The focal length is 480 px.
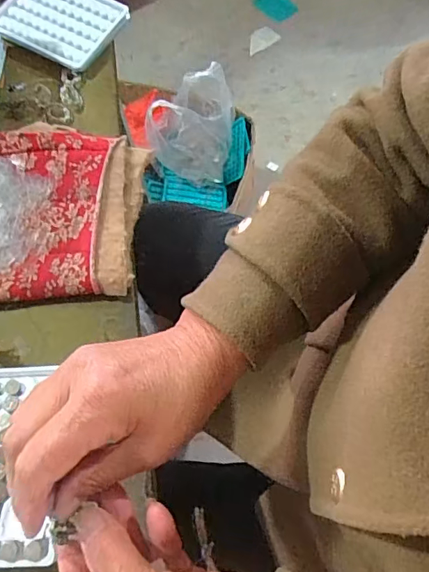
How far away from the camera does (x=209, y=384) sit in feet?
0.859

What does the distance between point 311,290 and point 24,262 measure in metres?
0.245

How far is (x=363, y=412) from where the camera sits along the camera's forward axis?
0.693 feet

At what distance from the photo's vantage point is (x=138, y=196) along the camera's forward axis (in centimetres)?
42.5

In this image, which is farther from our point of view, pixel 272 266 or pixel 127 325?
pixel 127 325

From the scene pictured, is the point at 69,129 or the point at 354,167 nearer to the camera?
the point at 354,167

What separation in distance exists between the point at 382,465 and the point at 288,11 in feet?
5.478

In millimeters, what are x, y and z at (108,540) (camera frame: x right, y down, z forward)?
(-53, 127, 241)

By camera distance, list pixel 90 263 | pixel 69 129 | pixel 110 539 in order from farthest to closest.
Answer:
pixel 69 129 > pixel 90 263 > pixel 110 539

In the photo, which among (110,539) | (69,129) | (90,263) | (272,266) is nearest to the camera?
(110,539)

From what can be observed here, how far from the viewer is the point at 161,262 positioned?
0.498 meters

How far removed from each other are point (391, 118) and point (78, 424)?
247 mm

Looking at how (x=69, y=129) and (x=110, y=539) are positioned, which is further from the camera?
(x=69, y=129)

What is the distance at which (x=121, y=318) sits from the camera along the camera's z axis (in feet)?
1.286

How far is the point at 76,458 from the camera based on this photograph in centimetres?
22.4

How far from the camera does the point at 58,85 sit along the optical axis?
46.5cm

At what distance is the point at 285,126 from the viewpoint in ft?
4.209

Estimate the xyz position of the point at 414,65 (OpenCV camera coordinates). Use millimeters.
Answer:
(119, -132, 281)

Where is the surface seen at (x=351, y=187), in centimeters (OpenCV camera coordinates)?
(8.5, -6.2, 29.6)

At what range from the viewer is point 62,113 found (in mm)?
461

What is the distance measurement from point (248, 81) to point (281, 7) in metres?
0.381

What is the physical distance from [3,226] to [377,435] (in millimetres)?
343

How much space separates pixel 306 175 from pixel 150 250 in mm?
227
